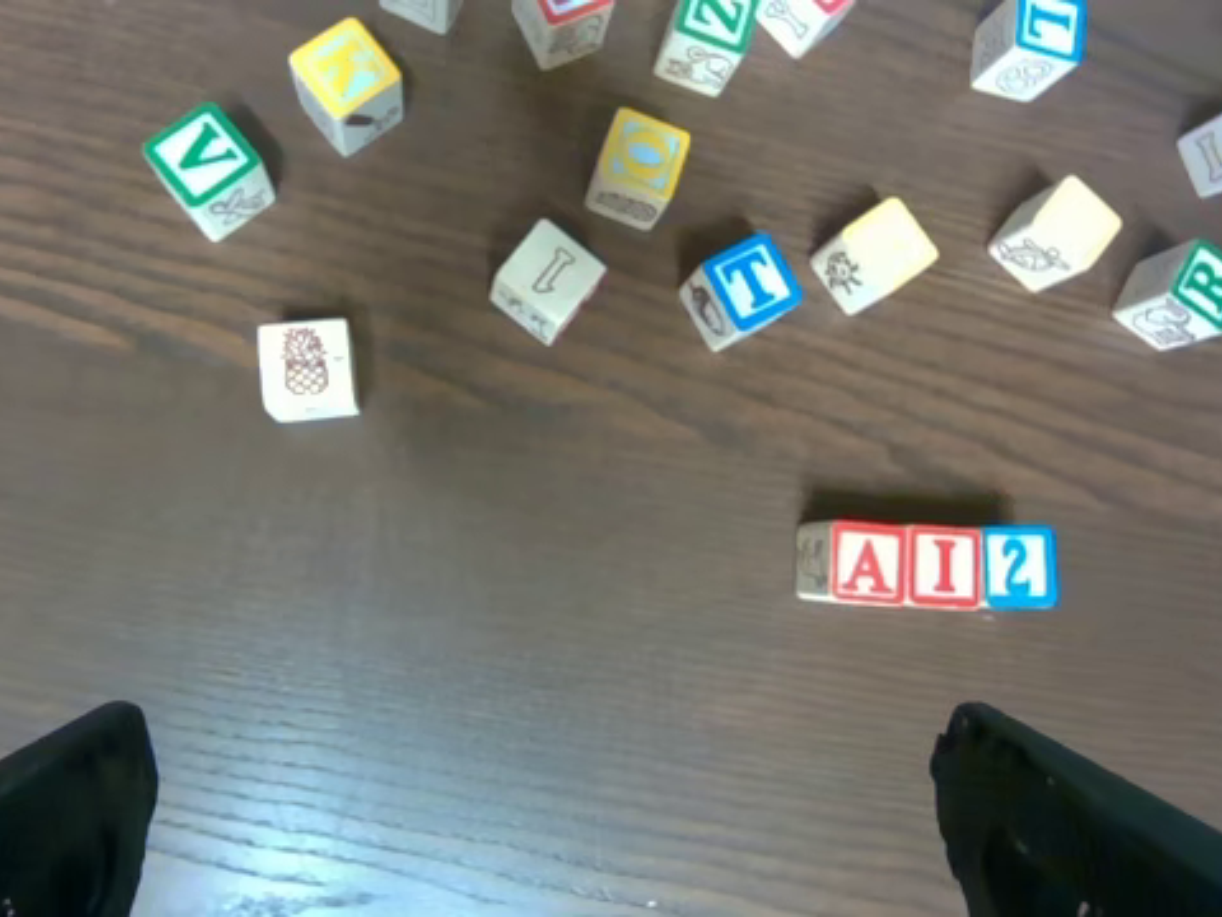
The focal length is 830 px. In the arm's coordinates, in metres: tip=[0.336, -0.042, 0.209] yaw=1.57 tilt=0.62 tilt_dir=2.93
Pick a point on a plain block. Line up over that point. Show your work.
Plain block: at (546, 281)
Going straight down, the gripper lands at: (446, 637)
Offset right in the image ≈ 0.030 m
Offset up in the image ≈ 0.127 m
Image right, in the arm's axes = (cos(yaw), sin(yaw)) = (cos(1.57), sin(1.57)) = (0.001, 1.000)
Image up, in the arm's axes = (-sin(yaw), cos(yaw)) = (-1.000, 0.001)
Move = offset right · image right + offset up · image up = 0.030 · (0.001, 1.000) + 0.127 · (-1.000, 0.001) = (-0.127, 0.030) m
Target = tip + move = (0.336, -0.042) + (-0.127, 0.030) = (0.209, -0.012) m
Distance to move = √((-0.127)² + 0.030²) = 0.130 m
Lined up before moving (within 0.02 m)? 0.130 ≥ 0.02, so no
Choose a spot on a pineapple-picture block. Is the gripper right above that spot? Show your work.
Pineapple-picture block: at (304, 347)
Going straight down, the gripper lands at: (446, 637)
Offset right in the image ≈ -0.053 m
Offset up in the image ≈ 0.099 m
Image right, in the arm's axes = (cos(yaw), sin(yaw)) = (cos(1.57), sin(1.57)) = (0.001, 1.000)
Image up, in the arm's axes = (-sin(yaw), cos(yaw)) = (-1.000, 0.001)
Move = offset right · image right + offset up · image up = -0.053 · (0.001, 1.000) + 0.099 · (-1.000, 0.001) = (-0.099, -0.053) m
Target = tip + move = (0.336, -0.042) + (-0.099, -0.053) = (0.237, -0.095) m
Distance to move = √((-0.099)² + (-0.053)²) = 0.112 m
Lined up (within 0.02 m)? 0.112 ≥ 0.02, so no
